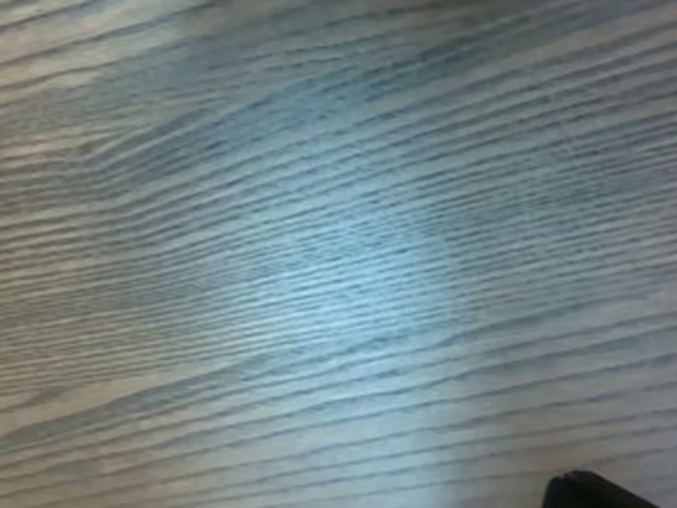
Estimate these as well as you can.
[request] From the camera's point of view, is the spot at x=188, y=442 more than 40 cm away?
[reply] No.
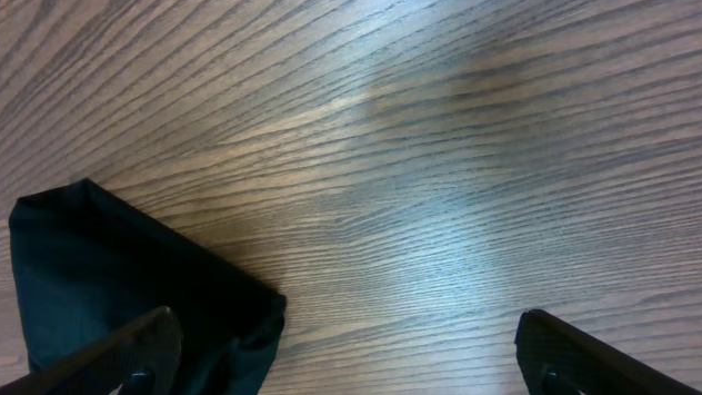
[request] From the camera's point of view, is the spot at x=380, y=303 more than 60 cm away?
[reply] No.
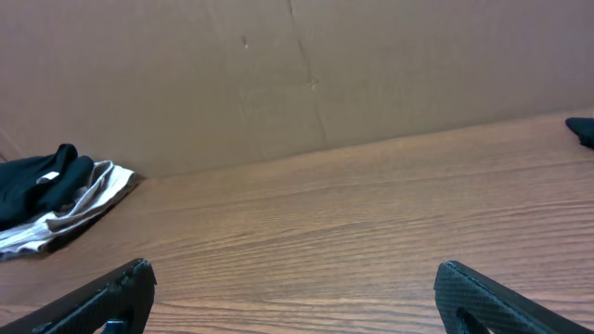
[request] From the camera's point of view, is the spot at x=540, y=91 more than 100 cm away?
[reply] No.
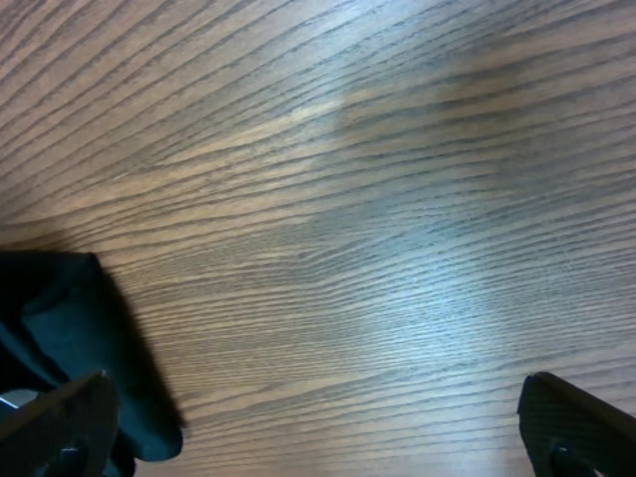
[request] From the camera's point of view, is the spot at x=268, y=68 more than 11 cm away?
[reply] Yes.
